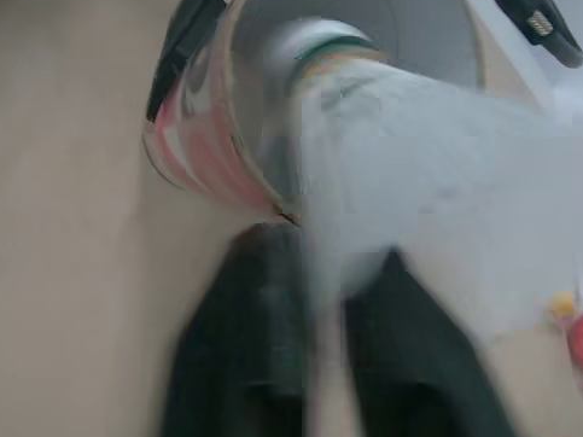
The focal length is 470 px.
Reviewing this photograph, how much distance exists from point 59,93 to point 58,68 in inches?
0.48

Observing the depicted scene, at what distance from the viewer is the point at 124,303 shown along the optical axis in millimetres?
193

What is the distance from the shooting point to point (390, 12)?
4.68 inches

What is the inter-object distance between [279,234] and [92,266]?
0.441 feet

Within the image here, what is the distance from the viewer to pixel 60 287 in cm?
17.6

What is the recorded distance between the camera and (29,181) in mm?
179

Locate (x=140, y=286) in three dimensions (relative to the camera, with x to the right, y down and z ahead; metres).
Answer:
(-0.065, 0.029, 0.199)

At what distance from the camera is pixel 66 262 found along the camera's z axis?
0.180 metres

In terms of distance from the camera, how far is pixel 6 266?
6.50 inches

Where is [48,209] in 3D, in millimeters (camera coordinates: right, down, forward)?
(-96, -4, 181)

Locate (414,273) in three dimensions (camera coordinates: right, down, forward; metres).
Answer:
(0.019, 0.008, 0.075)

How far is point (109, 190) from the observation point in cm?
20.0

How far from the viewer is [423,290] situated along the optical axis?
7.2 centimetres

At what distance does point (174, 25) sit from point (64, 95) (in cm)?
7.0

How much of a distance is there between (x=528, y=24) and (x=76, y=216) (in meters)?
0.177

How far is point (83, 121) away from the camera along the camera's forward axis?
0.201 metres
